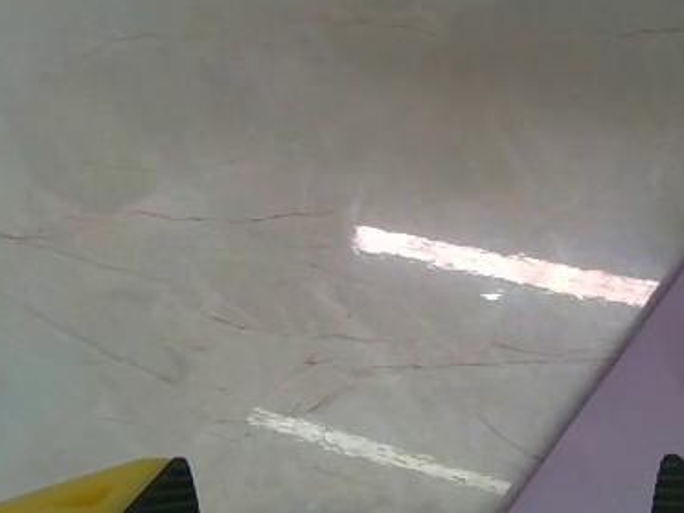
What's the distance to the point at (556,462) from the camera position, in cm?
13.3 cm
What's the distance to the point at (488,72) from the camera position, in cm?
10.4 cm
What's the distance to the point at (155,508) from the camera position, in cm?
8.5 cm
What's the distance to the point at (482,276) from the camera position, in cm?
12.1 cm
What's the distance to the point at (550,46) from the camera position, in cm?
9.8 cm
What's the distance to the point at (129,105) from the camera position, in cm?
13.4 cm
